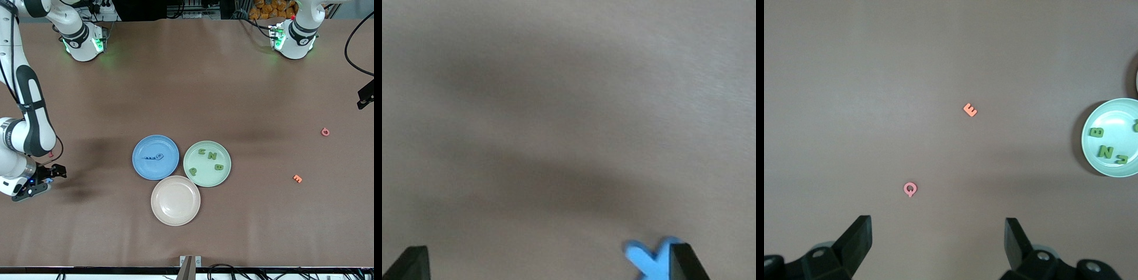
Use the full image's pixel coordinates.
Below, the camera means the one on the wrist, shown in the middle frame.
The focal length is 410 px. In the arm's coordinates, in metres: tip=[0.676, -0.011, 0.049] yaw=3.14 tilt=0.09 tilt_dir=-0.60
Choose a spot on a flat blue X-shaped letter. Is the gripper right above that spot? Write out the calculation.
Flat blue X-shaped letter: at (650, 267)
Where the gripper would land: (563, 208)
Offset right in the image ≈ 0.046 m
Offset up in the image ≈ -0.030 m
Image right, in the arm's axes = (cos(yaw), sin(yaw)) = (cos(3.14), sin(3.14)) = (-1.000, 0.002)
Image up, in the arm's axes = (-sin(yaw), cos(yaw)) = (-0.002, -1.000)
Move = offset right * image right + offset up * image up = 0.046 * (-1.000, 0.002) + (-0.030) * (-0.002, -1.000) = (-0.046, 0.030) m
Goal = tip + move = (0.676, -0.011) + (-0.046, 0.030) = (0.630, 0.019) m
Distance to move = sqrt((-0.046)^2 + 0.030^2) = 0.055 m
Lined up (within 0.02 m)? 0.055 >= 0.02, so no
